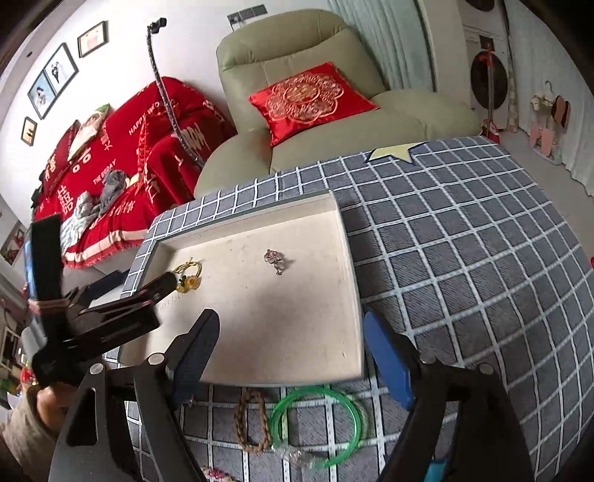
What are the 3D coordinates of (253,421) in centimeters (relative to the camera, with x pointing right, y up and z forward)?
(-3.4, -15.2, 16.3)

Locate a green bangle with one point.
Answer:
(316, 426)

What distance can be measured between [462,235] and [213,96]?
1.622 metres

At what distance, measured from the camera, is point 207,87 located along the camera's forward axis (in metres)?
1.165

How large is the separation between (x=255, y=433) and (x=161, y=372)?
149 mm

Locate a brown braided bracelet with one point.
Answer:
[253,426]

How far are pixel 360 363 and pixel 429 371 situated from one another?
8.7 centimetres

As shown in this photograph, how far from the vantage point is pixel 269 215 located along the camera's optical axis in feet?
0.976

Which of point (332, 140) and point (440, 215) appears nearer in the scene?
point (440, 215)

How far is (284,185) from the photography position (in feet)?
1.208

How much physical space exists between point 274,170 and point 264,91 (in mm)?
524

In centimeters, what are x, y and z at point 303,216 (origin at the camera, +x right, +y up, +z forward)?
(1.6, 4.8, 29.7)

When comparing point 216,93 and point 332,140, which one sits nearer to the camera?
point 332,140

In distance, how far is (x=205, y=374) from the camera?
20.4cm

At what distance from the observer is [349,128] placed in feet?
2.009

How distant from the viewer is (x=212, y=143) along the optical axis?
109.4 centimetres

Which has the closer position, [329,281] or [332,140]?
[329,281]

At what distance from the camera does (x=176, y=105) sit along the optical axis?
0.990 meters

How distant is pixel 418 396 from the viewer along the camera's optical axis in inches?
2.14
